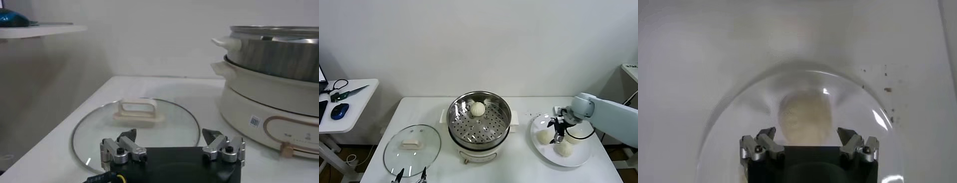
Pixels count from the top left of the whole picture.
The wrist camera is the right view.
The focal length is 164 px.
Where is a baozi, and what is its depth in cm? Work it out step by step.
Pixel: (805, 119)
Edge pixels: (779, 121), (830, 115)
Size in pixels = sqrt((830 - 779)^2 + (121 - 115)^2) = 51 px
Physical size ≈ 8.7 cm
Depth = focal length * physical size / size in pixels = 164 * 8.7 / 51 = 28.0 cm
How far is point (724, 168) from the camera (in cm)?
24.4
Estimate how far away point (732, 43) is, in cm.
26.8
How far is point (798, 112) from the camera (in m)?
0.27
